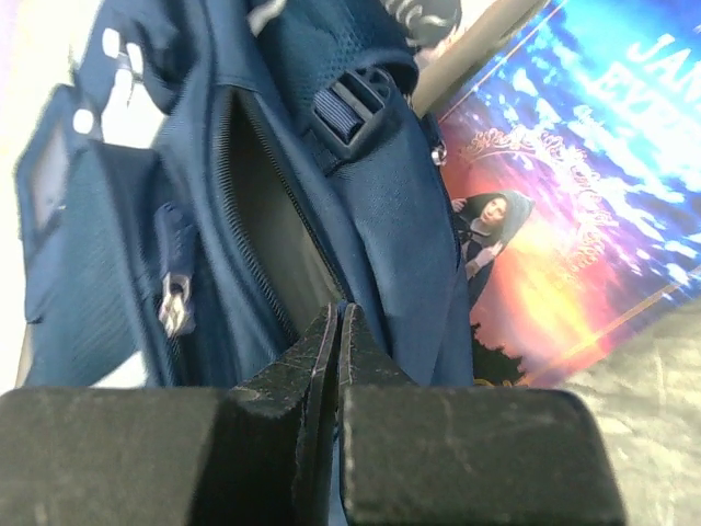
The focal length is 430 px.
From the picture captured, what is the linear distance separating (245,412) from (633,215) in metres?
0.191

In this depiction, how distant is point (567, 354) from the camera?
0.607 feet

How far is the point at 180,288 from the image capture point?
0.493ft

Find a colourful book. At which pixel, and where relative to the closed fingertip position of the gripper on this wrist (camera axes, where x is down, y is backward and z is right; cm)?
(579, 164), offset (-6.2, -4.3, 10.5)

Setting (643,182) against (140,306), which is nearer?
(140,306)

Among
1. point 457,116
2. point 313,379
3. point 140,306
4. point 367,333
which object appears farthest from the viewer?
point 457,116

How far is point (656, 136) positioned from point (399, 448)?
0.662 feet

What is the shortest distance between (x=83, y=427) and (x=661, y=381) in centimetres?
23.0

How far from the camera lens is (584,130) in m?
0.193

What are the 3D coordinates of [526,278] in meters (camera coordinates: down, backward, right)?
(0.008, -0.200, 0.078)

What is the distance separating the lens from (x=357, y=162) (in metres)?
0.165

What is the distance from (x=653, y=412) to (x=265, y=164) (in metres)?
0.202

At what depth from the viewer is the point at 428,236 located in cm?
17.2

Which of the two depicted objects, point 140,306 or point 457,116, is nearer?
point 140,306

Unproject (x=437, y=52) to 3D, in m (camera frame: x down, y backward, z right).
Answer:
(-0.115, -0.235, 0.043)

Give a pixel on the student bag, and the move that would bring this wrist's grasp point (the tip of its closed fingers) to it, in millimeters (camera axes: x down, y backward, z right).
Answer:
(394, 218), offset (-35, -16, 19)

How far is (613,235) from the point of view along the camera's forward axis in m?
0.182

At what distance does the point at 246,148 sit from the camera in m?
0.162

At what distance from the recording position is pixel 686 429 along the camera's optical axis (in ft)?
0.618
